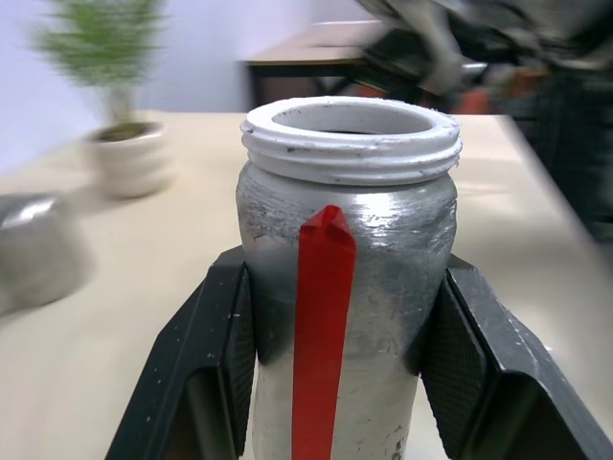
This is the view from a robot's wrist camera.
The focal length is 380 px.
The depth of the point at (336, 365) is 6.9 cm.
As the crow flies, the point at (372, 437) to the point at (336, 365) is 2.3 cm.
The point at (427, 369) appears at a camera distance of 7.9 cm.
The vector from the point at (393, 208) to the point at (429, 321) has a length of 2.7 cm.
The distance of the point at (365, 391) from the point at (253, 149) is about 5.1 cm.
Along the camera's viewing axis, the point at (253, 149) is 6.6 cm out.
The point at (393, 208) has a depth from the camera of 6.2 cm.
